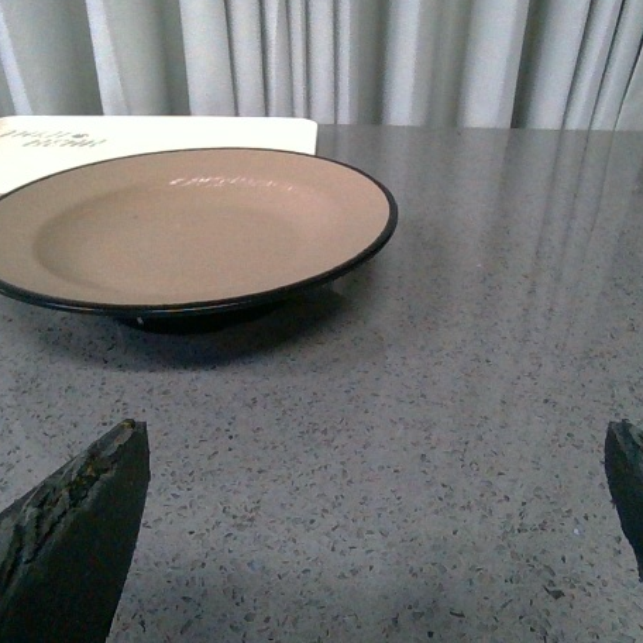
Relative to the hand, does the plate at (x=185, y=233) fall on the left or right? From what I can see, left.
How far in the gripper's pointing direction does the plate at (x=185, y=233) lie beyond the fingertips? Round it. 10 in forward.
